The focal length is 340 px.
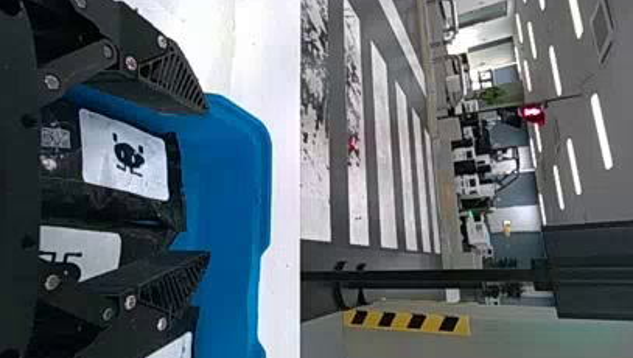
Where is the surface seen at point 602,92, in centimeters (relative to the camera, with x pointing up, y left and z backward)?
(119.6, -396.3, -457.7)

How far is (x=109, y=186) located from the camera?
231 mm

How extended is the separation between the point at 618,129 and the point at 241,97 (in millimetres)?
5594

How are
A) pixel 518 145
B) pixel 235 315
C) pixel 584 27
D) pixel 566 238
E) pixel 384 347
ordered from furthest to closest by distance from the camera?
pixel 518 145 → pixel 584 27 → pixel 384 347 → pixel 566 238 → pixel 235 315

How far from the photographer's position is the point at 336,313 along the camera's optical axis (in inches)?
86.71

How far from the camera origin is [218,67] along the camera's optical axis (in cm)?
39.0

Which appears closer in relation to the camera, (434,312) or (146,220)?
(146,220)

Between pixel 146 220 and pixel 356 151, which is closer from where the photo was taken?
pixel 146 220

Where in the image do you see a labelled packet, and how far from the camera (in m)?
[123,154], 0.244 m

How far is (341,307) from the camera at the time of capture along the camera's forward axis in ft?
7.468

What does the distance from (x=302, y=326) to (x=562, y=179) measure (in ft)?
20.974

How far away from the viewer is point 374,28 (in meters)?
3.928

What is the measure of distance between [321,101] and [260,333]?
7.027 feet

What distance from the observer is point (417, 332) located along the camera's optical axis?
2027mm

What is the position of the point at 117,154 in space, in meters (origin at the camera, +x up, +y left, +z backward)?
(0.017, 0.141, -0.239)

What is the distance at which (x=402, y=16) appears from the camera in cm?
553.7

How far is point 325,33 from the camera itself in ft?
8.690

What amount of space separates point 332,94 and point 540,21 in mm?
6111
